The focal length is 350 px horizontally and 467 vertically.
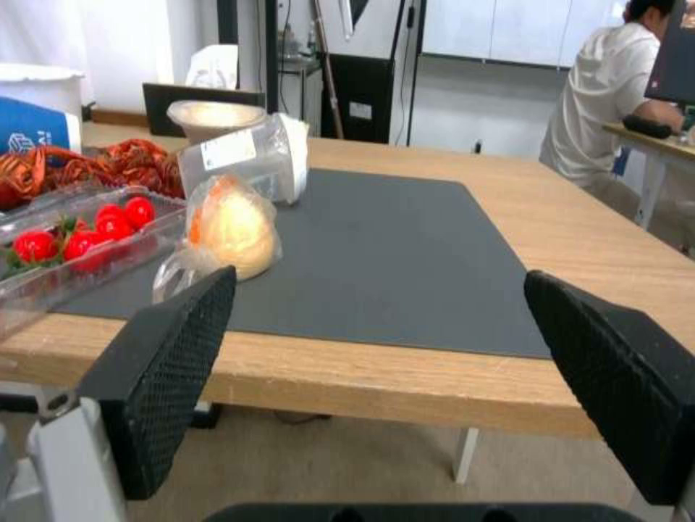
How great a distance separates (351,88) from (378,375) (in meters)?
2.621

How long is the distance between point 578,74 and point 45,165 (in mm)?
1954

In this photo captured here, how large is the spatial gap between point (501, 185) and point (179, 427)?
0.588 meters

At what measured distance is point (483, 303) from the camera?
0.295 metres

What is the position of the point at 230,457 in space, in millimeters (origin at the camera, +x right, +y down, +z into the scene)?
(-350, 429, 1033)

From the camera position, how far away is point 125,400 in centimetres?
6.4

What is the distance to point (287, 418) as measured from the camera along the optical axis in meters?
1.163

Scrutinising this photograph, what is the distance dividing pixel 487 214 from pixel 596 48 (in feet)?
5.224

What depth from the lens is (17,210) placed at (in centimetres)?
38.0

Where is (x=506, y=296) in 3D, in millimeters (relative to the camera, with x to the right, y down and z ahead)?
(137, 21, 305)

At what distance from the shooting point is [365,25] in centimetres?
250.1

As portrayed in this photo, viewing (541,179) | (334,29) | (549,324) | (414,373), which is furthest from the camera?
(334,29)

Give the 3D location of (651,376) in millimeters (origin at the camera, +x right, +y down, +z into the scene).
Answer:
(64, 18, 74)

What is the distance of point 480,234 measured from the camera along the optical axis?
0.410m

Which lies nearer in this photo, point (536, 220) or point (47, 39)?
point (536, 220)

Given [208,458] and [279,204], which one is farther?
[208,458]

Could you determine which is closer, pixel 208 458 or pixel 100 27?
pixel 100 27

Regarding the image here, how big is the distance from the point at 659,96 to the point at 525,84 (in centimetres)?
179.5

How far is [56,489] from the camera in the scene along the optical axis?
0.054m

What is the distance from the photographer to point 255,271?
30.5 centimetres

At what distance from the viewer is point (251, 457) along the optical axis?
103.9 centimetres

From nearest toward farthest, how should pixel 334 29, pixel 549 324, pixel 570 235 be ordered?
pixel 549 324 < pixel 570 235 < pixel 334 29

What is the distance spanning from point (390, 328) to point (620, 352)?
0.186 metres
